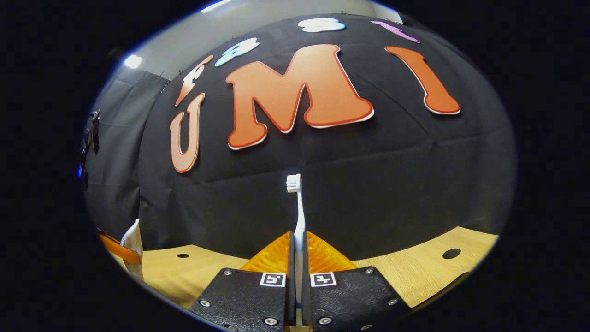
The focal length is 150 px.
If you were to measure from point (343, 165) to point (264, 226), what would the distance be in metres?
0.257

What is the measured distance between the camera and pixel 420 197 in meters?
0.239

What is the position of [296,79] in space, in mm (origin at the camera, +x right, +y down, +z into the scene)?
(0, -245, 291)

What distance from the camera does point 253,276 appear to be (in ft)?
0.198

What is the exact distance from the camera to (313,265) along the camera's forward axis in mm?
82

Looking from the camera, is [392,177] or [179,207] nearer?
[392,177]

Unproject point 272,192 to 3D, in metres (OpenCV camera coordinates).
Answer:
(-0.055, 0.060, 0.336)

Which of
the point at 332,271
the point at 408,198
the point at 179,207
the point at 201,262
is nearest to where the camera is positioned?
the point at 332,271

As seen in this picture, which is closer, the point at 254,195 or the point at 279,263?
the point at 279,263

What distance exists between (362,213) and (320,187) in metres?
0.113

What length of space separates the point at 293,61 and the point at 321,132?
0.242m

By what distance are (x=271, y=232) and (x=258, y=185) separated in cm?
14.3

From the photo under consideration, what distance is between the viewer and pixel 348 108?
0.266 metres

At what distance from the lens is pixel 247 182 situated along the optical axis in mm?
354

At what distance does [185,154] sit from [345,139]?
0.523 m

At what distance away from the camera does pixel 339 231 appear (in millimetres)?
298

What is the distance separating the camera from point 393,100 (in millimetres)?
239

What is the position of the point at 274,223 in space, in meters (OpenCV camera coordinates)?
(-0.055, 0.150, 0.342)

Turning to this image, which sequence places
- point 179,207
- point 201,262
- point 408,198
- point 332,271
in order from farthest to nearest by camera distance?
point 179,207, point 201,262, point 408,198, point 332,271

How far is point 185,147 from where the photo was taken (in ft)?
1.434

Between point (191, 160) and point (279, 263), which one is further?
point (191, 160)

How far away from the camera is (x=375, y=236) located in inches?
10.79

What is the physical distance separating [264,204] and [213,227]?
0.839 feet
